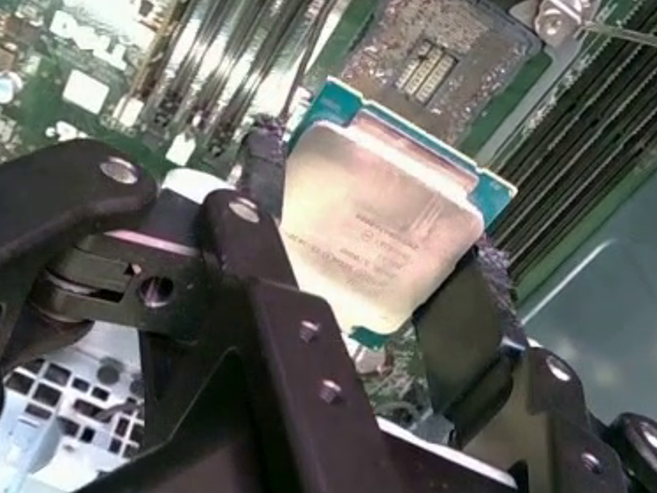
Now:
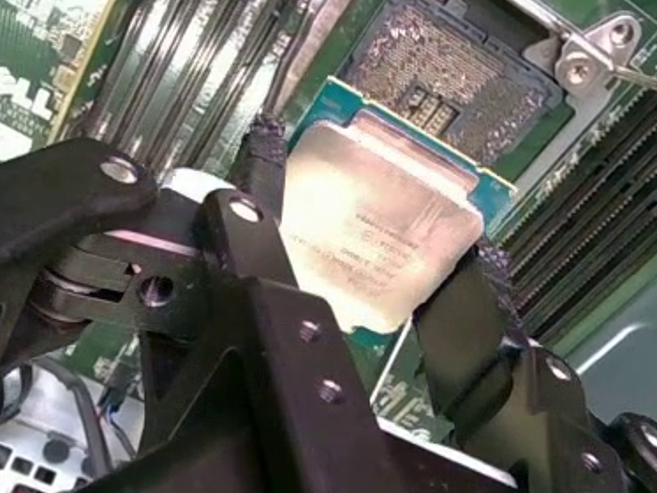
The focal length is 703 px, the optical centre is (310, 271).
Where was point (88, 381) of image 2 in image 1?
hidden
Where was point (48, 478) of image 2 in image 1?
[102, 396]
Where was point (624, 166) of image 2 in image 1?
[593, 106]
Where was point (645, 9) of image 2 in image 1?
out of view
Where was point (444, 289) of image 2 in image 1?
on the gripper
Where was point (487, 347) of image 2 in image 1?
on the gripper
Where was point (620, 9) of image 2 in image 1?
out of view
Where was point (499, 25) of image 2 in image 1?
out of view
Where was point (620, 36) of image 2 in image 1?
out of view
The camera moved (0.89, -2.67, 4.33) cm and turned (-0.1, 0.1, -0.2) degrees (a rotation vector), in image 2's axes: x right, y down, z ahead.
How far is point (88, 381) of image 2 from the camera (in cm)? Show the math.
Match in image 1: hidden, so can't triangulate
Depth ≈ 25.0 cm
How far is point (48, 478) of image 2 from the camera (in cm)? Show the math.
Match in image 1: (102, 396)
Lens distortion: small
With the camera's turn undone = (102, 396) rotated by (0.1, -0.1, 0.2) degrees = (100, 394)
Parallax in y = 394 - 478 = -84 px
Pixels from centre = 394 - 271 = 123 px
Depth = (focal length * move down - pixels from centre * move ahead) / parallax = (703 * (-2.67) - 123 * 4.33) / (-84) = (-1877.01 - 532.59) / (-84) = -2409.6 / (-84) = 28.7 cm
